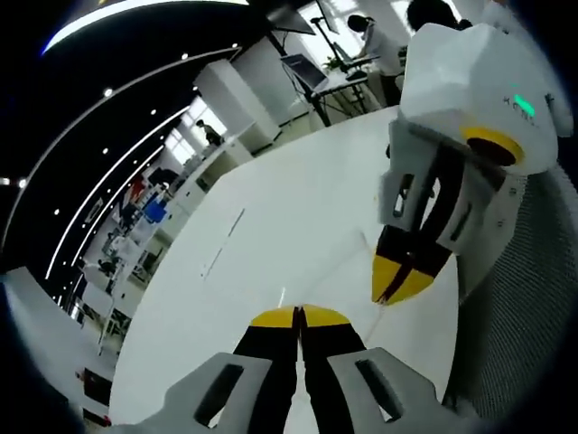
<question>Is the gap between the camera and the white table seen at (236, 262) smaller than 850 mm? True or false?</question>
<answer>true</answer>
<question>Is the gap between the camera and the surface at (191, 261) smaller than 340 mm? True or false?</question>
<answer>false</answer>
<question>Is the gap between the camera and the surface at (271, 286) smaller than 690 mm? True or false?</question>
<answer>true</answer>
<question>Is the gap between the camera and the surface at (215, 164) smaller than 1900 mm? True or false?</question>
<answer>false</answer>
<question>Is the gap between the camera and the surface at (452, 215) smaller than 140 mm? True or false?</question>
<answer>true</answer>
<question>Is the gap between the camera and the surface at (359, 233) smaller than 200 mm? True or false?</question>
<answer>false</answer>
